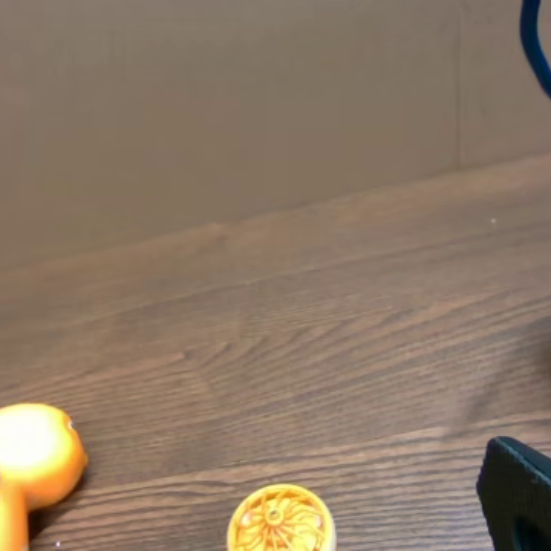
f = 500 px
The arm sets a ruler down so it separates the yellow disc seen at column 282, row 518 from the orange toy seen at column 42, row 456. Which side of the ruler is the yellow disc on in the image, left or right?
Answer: right
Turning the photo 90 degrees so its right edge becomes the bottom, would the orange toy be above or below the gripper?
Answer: above
